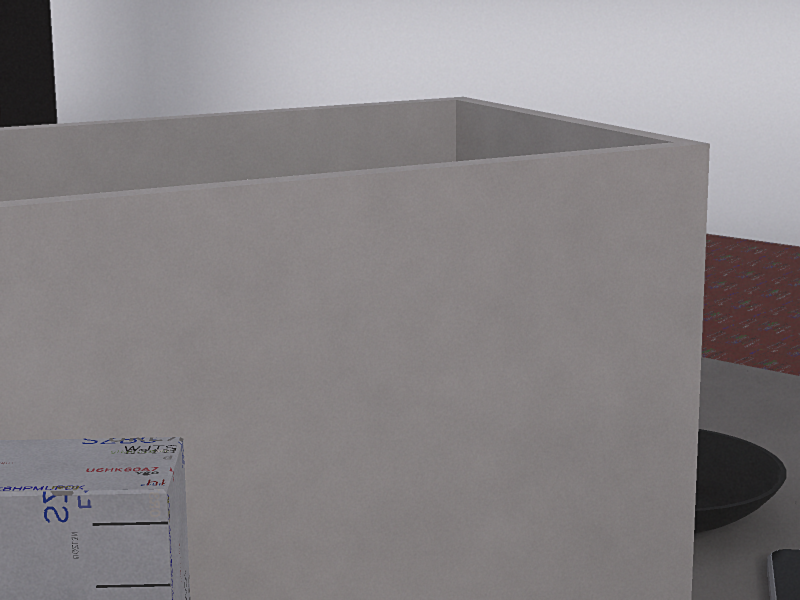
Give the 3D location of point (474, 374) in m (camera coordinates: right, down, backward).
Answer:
(0.029, 0.029, -0.595)

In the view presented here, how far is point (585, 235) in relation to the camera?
60.5cm

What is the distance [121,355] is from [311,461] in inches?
3.39

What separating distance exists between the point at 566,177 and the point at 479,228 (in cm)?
4.2

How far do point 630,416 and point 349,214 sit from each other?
159 millimetres

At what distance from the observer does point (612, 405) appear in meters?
0.629

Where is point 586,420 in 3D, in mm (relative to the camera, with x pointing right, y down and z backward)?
(75, 49, -625)

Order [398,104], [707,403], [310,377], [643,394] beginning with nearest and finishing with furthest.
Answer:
[310,377], [643,394], [398,104], [707,403]

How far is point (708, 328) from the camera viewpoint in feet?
14.401

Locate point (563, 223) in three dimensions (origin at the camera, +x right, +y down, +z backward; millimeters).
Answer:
(63, -30, -599)

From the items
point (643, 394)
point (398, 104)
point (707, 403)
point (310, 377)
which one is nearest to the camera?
point (310, 377)

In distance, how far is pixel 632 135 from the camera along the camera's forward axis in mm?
653

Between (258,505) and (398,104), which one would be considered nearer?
(258,505)

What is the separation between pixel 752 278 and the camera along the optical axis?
4994mm

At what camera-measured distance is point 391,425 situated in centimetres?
58.2

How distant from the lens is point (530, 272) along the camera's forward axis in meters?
0.597

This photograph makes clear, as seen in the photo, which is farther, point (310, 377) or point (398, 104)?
point (398, 104)

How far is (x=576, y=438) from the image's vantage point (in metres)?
0.624

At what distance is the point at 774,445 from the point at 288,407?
45.8 cm

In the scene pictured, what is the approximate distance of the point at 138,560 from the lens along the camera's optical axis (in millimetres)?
379

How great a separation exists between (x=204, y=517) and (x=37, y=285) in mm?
107

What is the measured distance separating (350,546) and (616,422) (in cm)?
12.5
